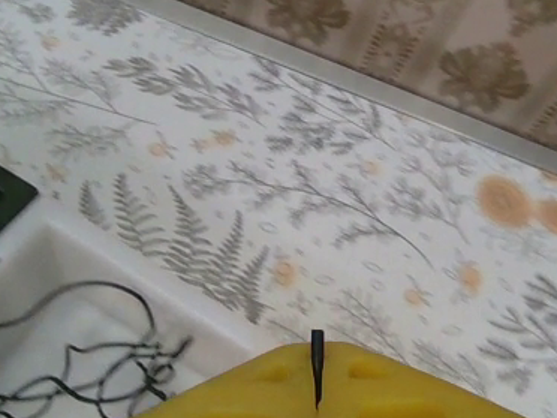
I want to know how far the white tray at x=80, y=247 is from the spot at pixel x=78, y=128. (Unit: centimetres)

13.0

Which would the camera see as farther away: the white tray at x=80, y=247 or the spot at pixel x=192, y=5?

spot at pixel x=192, y=5

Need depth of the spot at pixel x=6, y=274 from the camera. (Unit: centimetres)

24.3

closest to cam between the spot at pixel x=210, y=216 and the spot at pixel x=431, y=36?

spot at pixel x=210, y=216

